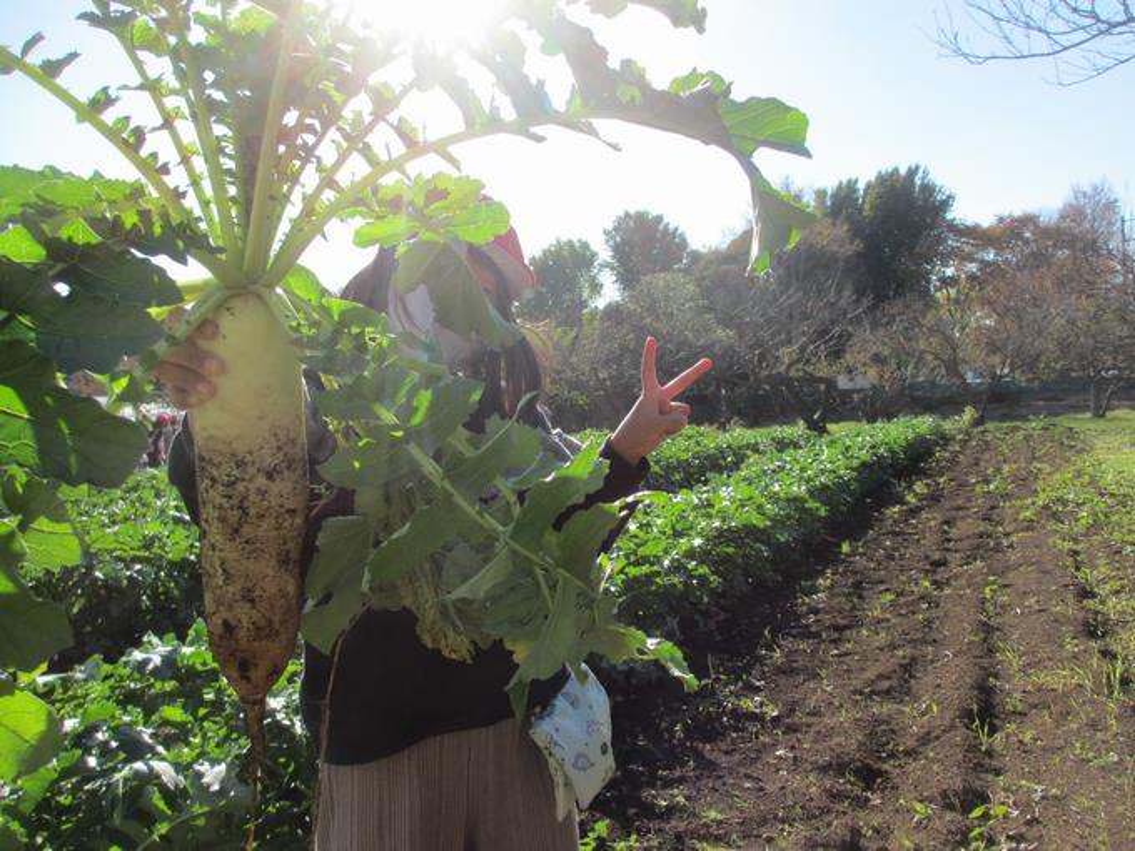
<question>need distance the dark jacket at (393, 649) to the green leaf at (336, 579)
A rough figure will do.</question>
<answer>0.3 m.</answer>
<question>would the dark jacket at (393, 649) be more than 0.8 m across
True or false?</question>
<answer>False.</answer>
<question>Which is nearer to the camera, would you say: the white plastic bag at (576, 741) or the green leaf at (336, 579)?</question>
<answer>The green leaf.</answer>
